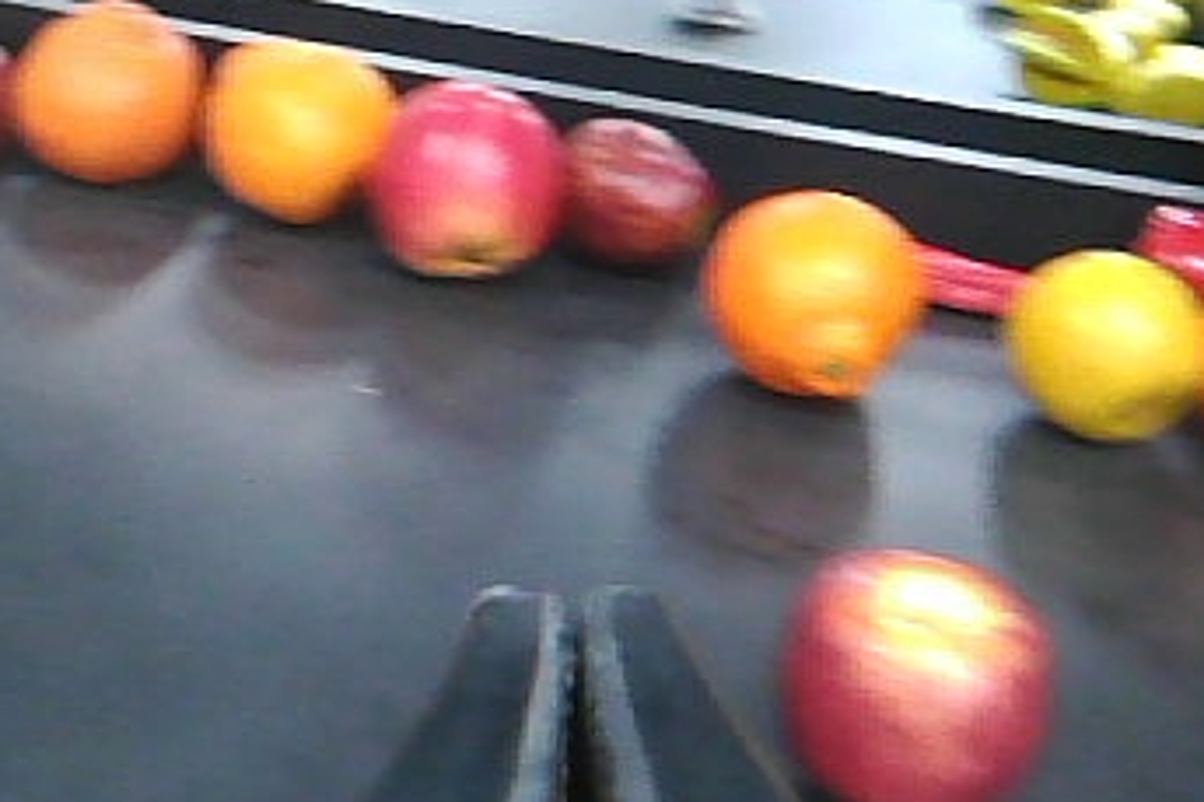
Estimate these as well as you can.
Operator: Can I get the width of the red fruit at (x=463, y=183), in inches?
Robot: 3.7 in
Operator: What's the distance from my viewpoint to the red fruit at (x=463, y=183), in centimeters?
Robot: 82.5 cm
